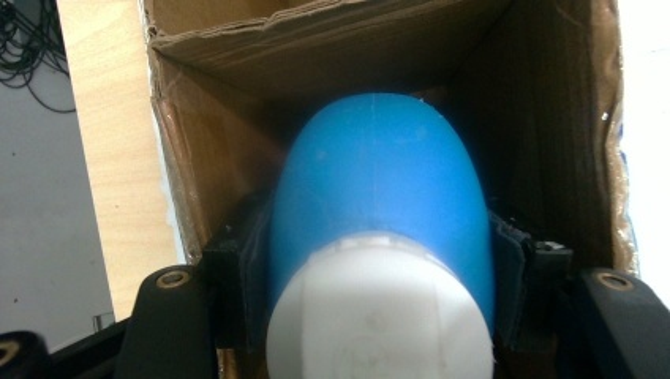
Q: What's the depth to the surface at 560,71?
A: Around 80 mm
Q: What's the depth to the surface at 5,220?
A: Around 1143 mm
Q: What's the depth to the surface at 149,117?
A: Around 289 mm
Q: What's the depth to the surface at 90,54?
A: Around 297 mm
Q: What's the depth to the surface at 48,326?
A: Around 1122 mm
